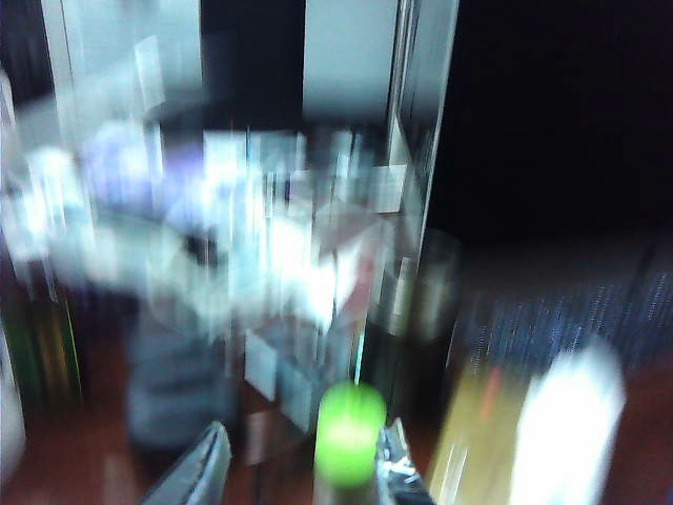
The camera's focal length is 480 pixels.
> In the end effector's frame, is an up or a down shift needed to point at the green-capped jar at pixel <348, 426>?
down
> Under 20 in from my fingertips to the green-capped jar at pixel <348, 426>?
yes
